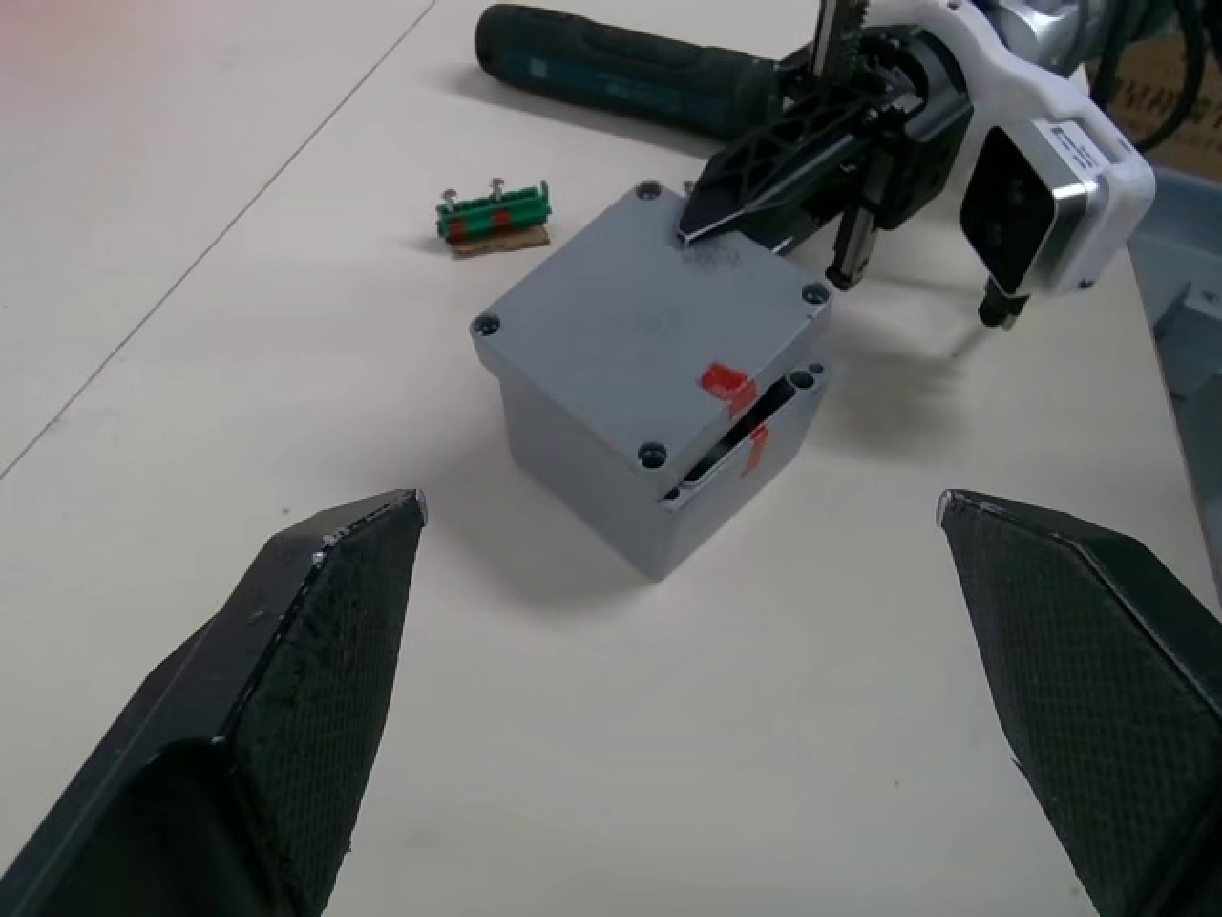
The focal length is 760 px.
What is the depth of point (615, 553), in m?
0.235
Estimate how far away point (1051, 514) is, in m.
0.087
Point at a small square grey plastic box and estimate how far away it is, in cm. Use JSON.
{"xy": [652, 358], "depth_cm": 20.0}
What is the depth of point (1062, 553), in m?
0.075
